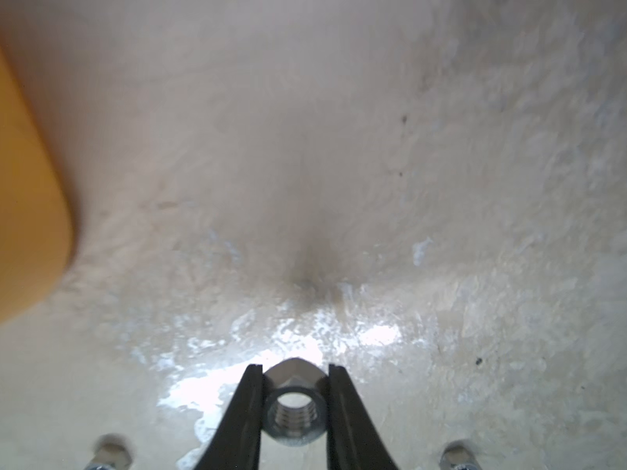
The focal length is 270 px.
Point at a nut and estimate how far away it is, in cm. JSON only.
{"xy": [293, 420], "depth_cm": 8.3}
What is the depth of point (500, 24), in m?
0.108
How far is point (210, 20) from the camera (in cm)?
11.1
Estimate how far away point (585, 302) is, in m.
0.125
